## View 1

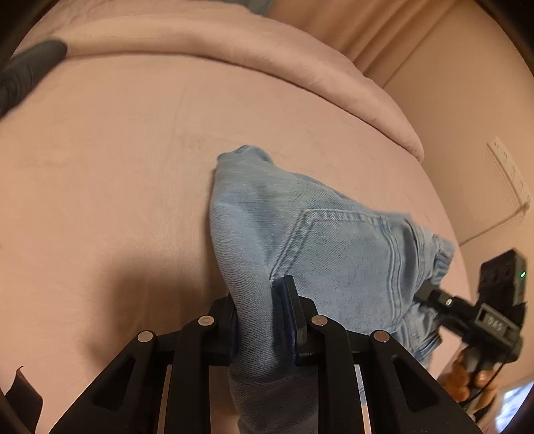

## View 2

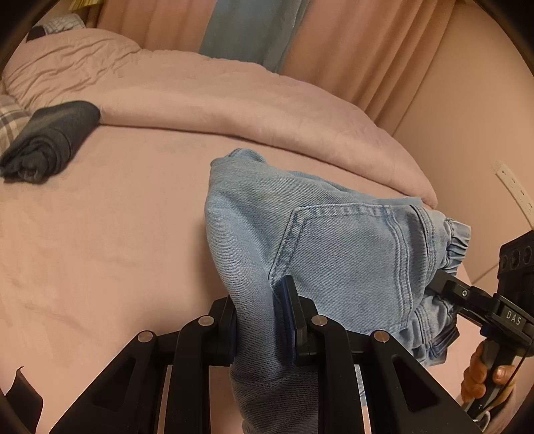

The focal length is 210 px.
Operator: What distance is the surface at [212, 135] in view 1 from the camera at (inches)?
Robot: 8.4 inches
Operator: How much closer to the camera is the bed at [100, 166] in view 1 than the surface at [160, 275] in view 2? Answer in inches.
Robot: 2.7 inches
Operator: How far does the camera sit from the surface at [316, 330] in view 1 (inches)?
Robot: 2.8 inches
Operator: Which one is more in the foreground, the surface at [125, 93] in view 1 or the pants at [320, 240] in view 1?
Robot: The pants at [320, 240] in view 1
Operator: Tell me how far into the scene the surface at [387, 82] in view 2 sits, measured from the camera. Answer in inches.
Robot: 35.8 inches
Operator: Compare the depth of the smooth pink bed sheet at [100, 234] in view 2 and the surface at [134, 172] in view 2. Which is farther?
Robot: The surface at [134, 172] in view 2
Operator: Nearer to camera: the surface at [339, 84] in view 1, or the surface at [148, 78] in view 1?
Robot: The surface at [148, 78] in view 1
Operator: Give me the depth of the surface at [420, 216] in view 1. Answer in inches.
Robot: 15.0 inches
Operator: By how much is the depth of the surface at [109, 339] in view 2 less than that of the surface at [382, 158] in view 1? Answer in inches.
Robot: 11.0 inches
